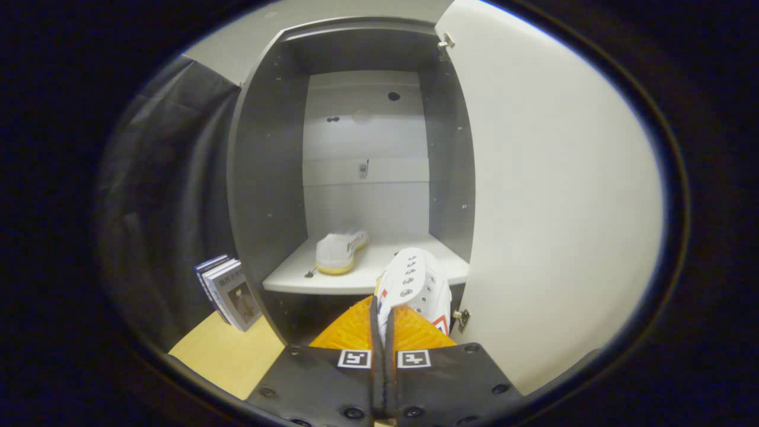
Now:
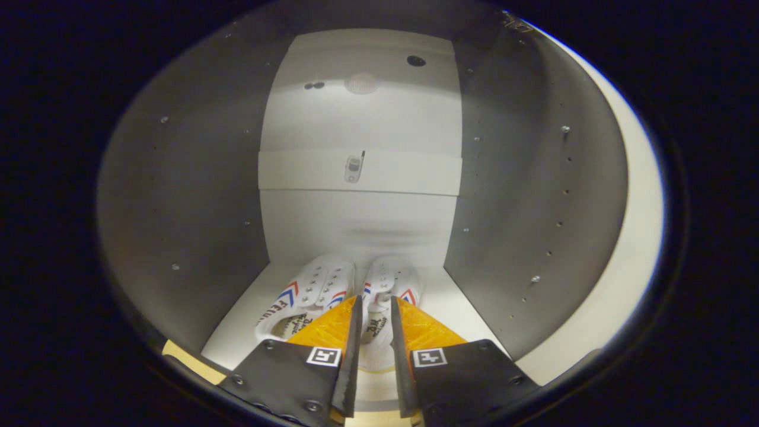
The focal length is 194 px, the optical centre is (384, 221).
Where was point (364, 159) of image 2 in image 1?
[369, 164]
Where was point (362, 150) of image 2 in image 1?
[366, 159]
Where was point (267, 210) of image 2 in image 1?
[307, 199]
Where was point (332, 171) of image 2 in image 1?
[349, 172]
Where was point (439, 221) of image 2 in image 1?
[419, 199]
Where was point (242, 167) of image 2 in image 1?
[294, 170]
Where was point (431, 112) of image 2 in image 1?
[406, 131]
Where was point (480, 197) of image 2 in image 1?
[438, 178]
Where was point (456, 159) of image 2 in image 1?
[425, 159]
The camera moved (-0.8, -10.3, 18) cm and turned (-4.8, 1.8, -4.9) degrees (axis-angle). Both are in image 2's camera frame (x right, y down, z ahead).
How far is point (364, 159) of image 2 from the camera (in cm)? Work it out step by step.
In image 1: (369, 164)
Lens distortion: too large to triangulate
Depth by eye ≈ 28.0 cm
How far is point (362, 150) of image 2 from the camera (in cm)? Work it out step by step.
In image 1: (366, 159)
Lens distortion: too large to triangulate
Depth by eye ≈ 27.6 cm
